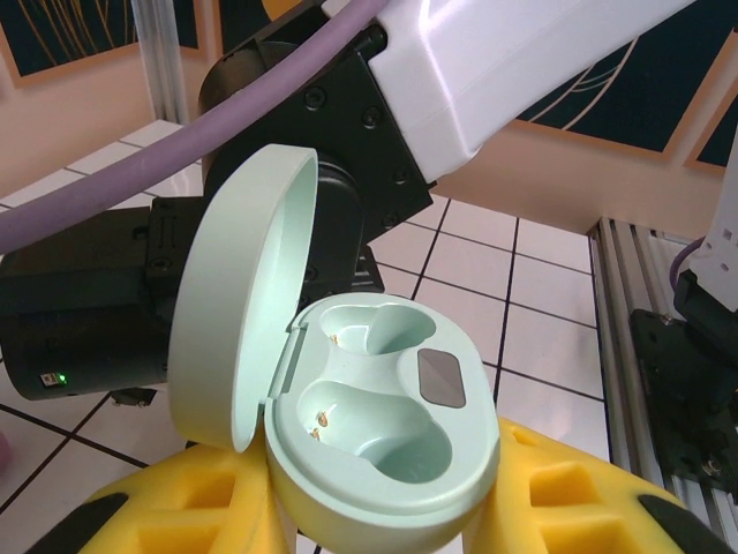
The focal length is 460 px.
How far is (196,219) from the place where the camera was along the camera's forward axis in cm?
17.4

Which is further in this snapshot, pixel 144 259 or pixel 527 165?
pixel 527 165

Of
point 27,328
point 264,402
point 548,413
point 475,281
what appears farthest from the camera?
point 475,281

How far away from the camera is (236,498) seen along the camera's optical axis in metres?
0.07

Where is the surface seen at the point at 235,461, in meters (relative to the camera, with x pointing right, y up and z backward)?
(-0.021, -0.029, -0.072)

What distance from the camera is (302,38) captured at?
15.5 cm

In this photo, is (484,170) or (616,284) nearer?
(616,284)

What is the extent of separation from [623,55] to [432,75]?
56.9 centimetres

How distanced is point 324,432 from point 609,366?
45.0cm

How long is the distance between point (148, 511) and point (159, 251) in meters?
0.12

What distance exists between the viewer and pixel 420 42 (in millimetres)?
120

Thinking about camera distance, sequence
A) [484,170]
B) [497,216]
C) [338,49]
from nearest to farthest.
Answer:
1. [338,49]
2. [497,216]
3. [484,170]

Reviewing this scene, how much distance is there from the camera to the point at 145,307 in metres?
0.16

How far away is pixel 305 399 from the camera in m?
0.08

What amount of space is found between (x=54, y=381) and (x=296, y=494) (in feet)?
0.46

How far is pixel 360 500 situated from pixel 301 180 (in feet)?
0.20

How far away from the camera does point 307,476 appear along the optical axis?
6.7 cm

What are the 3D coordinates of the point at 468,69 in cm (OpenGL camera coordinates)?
(2.9, 6.0, -13.0)

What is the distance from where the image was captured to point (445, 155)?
14.3 centimetres

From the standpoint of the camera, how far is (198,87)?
29.80 inches

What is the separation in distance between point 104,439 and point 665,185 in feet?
2.37

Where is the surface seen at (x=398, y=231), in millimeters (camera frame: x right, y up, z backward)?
(40, 62, -586)
